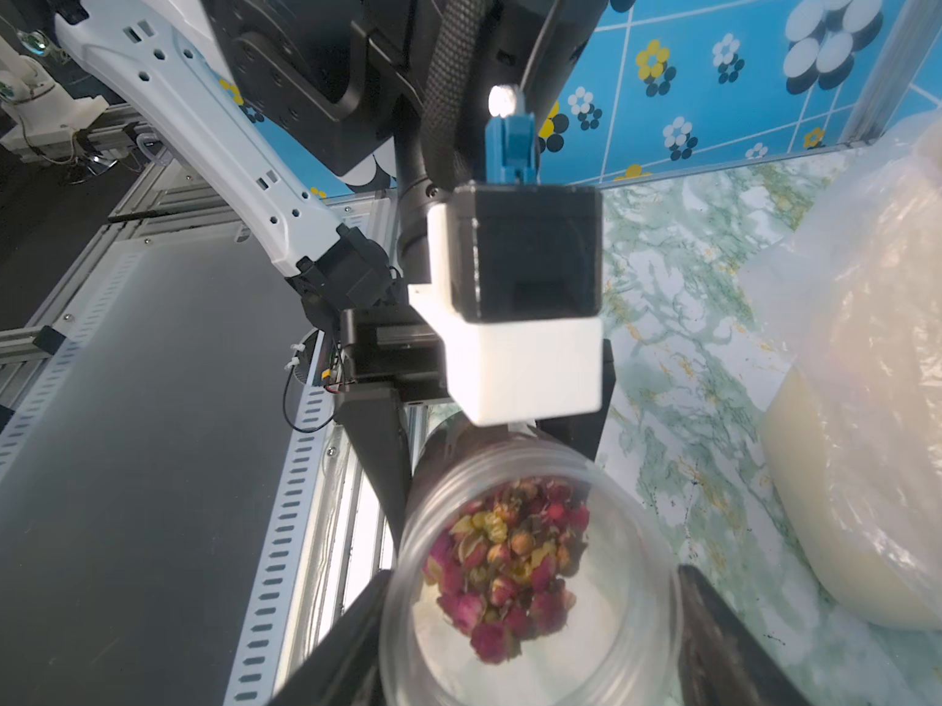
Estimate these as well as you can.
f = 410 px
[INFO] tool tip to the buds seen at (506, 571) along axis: 20 mm.
